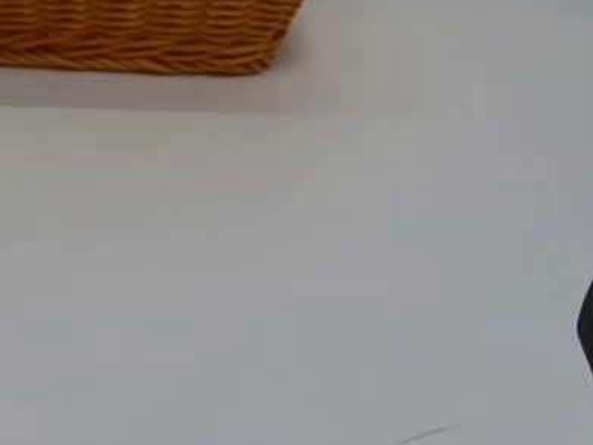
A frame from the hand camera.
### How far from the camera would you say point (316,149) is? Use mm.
About 433 mm.

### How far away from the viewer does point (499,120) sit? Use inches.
About 18.9 in.

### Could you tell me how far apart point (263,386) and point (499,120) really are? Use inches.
About 9.1 in.

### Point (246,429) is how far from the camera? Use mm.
About 279 mm.

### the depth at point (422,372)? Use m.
About 0.313 m.

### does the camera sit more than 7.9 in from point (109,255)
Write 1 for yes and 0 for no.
1

